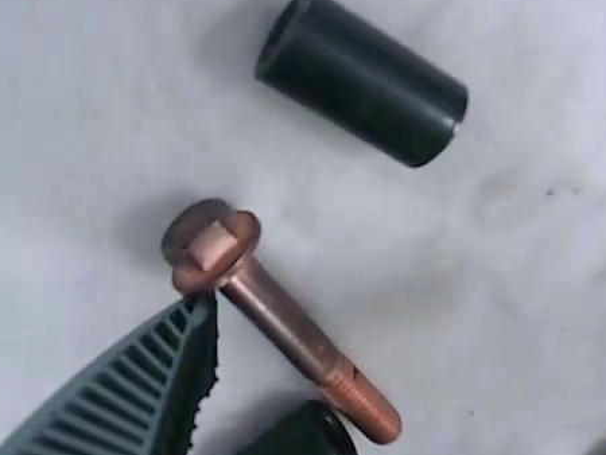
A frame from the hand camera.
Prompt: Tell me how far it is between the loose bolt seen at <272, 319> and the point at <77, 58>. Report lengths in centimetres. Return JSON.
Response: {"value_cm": 6.7}

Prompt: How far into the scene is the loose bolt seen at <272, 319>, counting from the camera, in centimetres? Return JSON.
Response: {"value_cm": 13.1}

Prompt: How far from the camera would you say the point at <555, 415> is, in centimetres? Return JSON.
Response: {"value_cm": 16.0}

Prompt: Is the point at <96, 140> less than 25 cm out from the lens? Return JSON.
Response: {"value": true}

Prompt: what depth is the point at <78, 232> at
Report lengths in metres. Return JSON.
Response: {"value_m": 0.129}

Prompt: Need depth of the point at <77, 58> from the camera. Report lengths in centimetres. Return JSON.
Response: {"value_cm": 11.6}

